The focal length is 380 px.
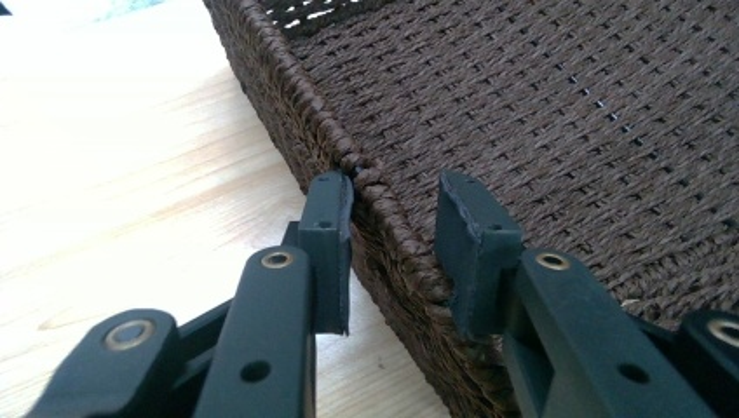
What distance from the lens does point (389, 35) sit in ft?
0.860

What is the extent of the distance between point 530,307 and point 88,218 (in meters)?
0.243

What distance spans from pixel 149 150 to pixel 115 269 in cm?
7.4

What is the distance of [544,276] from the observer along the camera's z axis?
7.1 cm

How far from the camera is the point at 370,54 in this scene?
254 mm

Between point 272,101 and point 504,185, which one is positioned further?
point 504,185

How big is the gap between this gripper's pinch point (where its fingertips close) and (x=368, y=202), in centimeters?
1.2

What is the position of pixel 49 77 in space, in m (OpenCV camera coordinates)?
(-0.217, -0.090, 0.255)

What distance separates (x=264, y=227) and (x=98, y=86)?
15.7 centimetres

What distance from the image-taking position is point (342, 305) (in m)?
0.086

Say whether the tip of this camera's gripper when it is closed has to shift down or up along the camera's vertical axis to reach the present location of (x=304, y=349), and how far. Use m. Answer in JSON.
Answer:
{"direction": "down", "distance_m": 0.018}

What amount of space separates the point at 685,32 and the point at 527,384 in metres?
0.314

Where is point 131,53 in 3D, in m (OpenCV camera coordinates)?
(-0.166, -0.109, 0.261)

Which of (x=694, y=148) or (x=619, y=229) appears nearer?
(x=619, y=229)

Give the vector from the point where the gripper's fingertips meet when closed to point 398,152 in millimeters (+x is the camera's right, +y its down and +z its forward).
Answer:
(7, -35, 109)

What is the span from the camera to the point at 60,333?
194 millimetres

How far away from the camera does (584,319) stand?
6.0cm

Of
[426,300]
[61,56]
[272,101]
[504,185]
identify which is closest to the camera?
[426,300]

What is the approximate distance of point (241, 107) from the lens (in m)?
0.245

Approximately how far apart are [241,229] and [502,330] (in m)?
0.166

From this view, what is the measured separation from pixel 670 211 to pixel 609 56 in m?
0.116

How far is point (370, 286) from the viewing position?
0.599 ft

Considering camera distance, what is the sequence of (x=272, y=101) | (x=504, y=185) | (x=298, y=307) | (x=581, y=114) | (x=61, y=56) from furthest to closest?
1. (x=61, y=56)
2. (x=581, y=114)
3. (x=504, y=185)
4. (x=272, y=101)
5. (x=298, y=307)

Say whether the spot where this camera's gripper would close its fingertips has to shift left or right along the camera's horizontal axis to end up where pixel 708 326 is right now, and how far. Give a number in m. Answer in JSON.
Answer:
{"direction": "right", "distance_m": 0.045}

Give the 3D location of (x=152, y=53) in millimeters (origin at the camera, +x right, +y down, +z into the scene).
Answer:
(-151, -109, 261)

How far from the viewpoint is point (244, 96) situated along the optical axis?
9.75 inches

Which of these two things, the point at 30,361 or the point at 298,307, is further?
the point at 30,361
